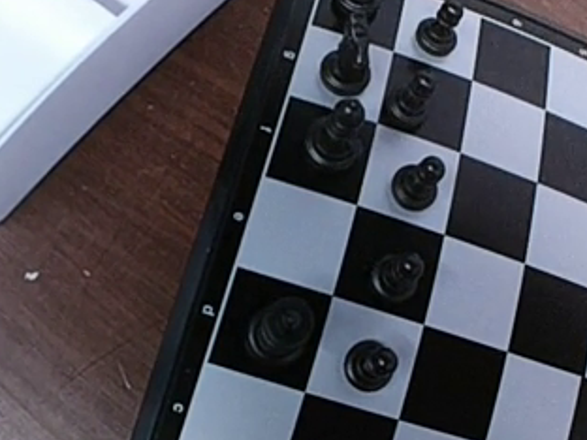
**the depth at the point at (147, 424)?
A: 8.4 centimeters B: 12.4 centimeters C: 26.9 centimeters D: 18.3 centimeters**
D

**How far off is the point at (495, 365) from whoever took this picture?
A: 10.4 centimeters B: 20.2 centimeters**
B

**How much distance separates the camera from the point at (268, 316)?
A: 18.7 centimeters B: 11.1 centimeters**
A

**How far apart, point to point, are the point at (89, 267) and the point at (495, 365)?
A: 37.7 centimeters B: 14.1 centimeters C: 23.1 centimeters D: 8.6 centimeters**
B

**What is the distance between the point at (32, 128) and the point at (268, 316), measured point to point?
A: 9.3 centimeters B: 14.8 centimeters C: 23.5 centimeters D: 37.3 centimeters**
A

